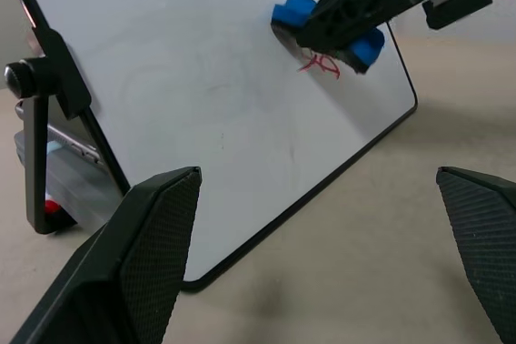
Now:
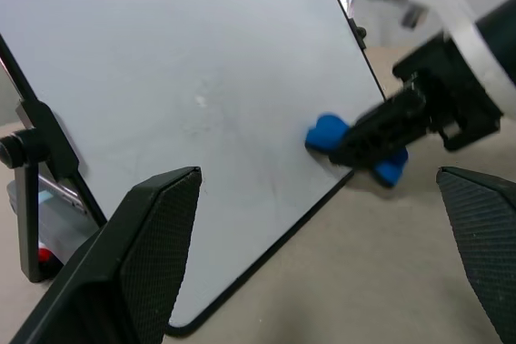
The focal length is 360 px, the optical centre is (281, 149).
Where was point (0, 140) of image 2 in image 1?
[9, 65]
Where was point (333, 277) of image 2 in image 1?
[354, 242]
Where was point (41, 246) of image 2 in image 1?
[48, 198]
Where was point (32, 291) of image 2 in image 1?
[37, 242]
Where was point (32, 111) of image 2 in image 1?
[43, 38]
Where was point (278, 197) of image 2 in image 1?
[297, 159]
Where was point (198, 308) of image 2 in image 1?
[211, 264]
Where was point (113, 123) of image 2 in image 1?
[128, 62]
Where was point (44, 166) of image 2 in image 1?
[55, 101]
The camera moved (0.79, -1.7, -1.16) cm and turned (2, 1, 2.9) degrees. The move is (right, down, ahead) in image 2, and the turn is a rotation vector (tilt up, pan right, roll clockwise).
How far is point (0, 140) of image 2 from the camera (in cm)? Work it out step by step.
Same point in image 1: (9, 65)
Lens distortion: too large to triangulate
Estimated depth ≈ 13.8 cm
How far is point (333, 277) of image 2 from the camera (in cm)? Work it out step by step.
Same point in image 1: (354, 242)
Lens distortion: small
Without the rotation = (354, 242) rotated by (-2, -1, -2.9) degrees = (353, 251)
Disparity in y = 251 - 277 = -26 px
Pixels from centre = 251 - 149 = 102 px
Depth = (focal length * move down - pixels from centre * move ahead) / disparity = (360 * (-1.7) - 102 * (-1.16)) / (-26) = (-612 - (-118.32)) / (-26) = -493.68 / (-26) = 19.0 cm
